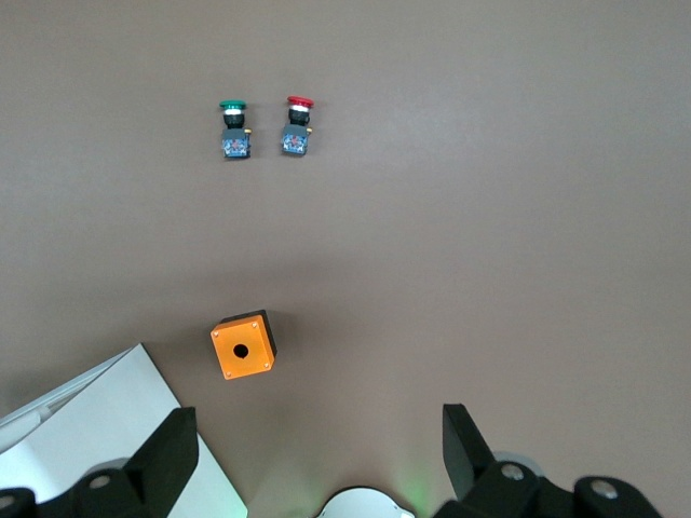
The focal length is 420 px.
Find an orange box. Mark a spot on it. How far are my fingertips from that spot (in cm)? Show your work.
Where the fingertips would meet: at (320, 412), depth ≈ 16.4 cm
Orange box: at (243, 339), depth ≈ 61.1 cm
Forward = object depth - fingertip depth = 61.1 - 16.4 = 44.7 cm
Right of the fingertips ≈ -14.2 cm
Down from the fingertips ≈ 5.5 cm
Total distance = sqrt(forward^2 + right^2 + down^2) = sqrt(44.7^2 + (-14.2)^2 + 5.5^2) = 47.2 cm
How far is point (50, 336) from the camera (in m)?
0.671
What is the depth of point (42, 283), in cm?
65.6
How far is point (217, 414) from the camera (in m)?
0.699
